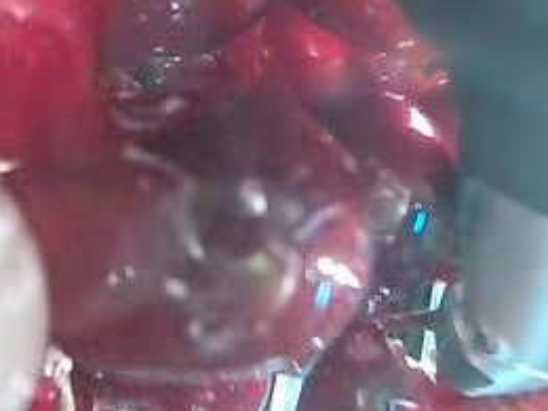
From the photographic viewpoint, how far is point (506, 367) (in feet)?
0.270

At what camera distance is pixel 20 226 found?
64 millimetres

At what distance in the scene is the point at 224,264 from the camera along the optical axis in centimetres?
7.1

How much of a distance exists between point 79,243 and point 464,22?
0.041 metres

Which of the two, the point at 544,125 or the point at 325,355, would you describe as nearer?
the point at 544,125

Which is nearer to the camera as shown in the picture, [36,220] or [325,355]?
[36,220]

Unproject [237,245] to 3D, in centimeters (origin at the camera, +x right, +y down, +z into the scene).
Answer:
(-0.4, 0.4, 7.1)

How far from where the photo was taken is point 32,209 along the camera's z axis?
66mm

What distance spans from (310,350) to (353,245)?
14 millimetres

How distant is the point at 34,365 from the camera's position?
6.6cm

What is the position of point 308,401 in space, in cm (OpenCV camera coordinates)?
(0.4, 2.8, 9.8)

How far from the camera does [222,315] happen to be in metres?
0.073

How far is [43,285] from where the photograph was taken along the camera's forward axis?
65mm

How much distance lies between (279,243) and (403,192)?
0.017m

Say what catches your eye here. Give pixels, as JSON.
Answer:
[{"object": "grapes", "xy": [188, 209]}]

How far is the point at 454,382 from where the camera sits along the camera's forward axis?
0.092 meters
